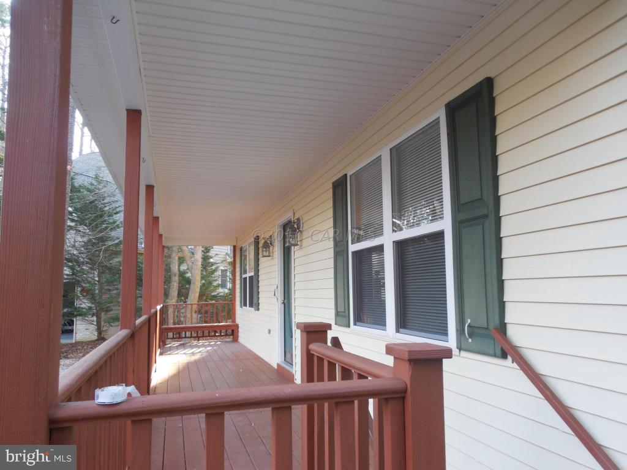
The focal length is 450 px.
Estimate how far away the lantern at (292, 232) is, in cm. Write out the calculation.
Opposite edges: (294, 218), (291, 247)
Actual span: about 35.3 cm
Span in pixels = sqrt((294 - 291)^2 + (247 - 218)^2) = 29 px
Distance from the camera = focal length * actual span / span in pixels = 450 * 35.3 / 29 = 547.8 cm
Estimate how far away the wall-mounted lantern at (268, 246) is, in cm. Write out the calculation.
Opposite edges: (270, 234), (266, 257)
Actual span: about 37.8 cm
Span in pixels = sqrt((270 - 266)^2 + (257 - 234)^2) = 23 px
Distance from the camera = focal length * actual span / span in pixels = 450 * 37.8 / 23 = 739.6 cm
